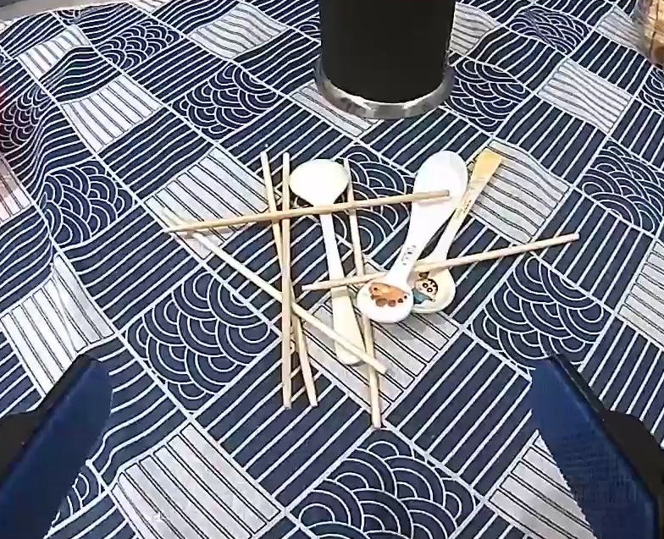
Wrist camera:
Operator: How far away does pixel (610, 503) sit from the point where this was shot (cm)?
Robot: It's 7.6 cm away.
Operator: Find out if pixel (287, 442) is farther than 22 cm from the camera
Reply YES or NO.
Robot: YES
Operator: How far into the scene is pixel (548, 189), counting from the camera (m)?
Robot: 0.358 m or so.
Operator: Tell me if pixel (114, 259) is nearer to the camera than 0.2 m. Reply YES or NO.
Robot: NO
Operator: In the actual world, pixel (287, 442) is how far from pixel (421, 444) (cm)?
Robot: Looks like 7.4 cm.
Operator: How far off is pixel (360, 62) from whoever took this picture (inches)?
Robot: Close to 14.4 in.
